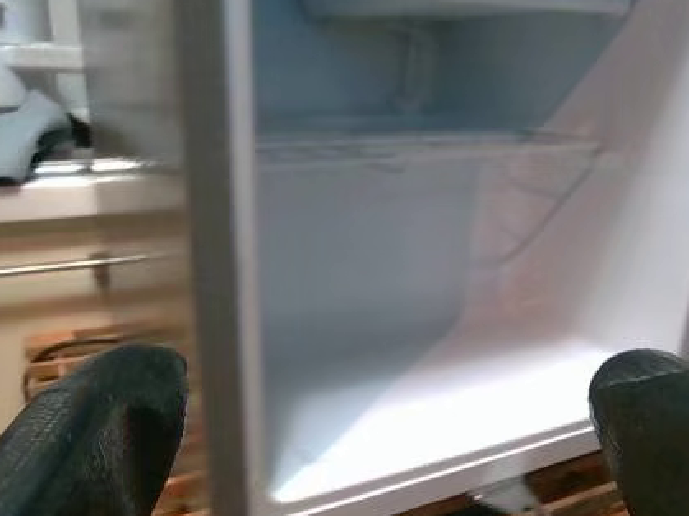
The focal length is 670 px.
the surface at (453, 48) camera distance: 70 centimetres
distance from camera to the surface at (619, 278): 55 centimetres
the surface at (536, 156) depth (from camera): 60 centimetres
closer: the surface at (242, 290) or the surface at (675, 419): the surface at (675, 419)
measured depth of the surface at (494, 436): 46 centimetres
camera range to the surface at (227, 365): 34 centimetres
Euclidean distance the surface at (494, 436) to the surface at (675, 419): 40 centimetres
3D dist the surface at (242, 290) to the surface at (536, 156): 36 centimetres
